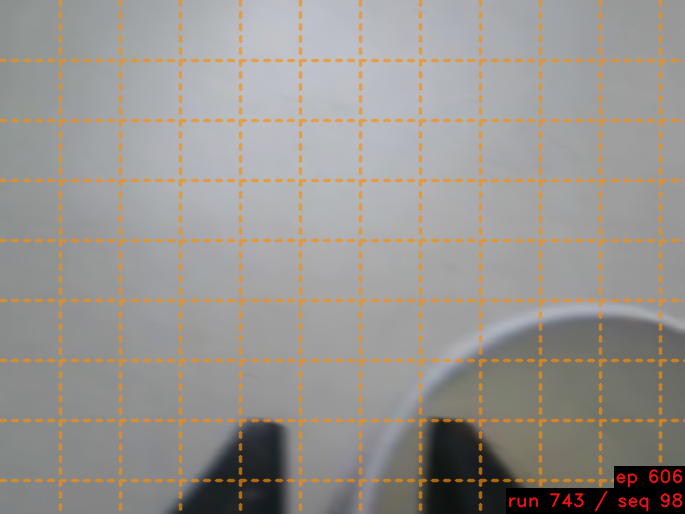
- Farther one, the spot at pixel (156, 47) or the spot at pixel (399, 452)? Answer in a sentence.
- The spot at pixel (156, 47), it's more distant.
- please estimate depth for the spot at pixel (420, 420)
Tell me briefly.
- 19.0 centimetres from the camera.
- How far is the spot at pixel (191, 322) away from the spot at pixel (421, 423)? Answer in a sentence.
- They're about 6.3 centimetres apart.
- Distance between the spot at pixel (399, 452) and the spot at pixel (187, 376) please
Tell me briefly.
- Somewhere around 5.5 centimetres.
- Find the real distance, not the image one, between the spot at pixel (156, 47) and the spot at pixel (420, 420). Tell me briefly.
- Estimated: 12.7 centimetres.
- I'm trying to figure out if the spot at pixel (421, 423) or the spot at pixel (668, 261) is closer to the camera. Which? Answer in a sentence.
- The closer one is the spot at pixel (421, 423).
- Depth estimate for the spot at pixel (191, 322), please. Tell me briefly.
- 19.1 centimetres from the camera.
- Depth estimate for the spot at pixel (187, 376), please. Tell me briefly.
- Close to 18.6 centimetres.
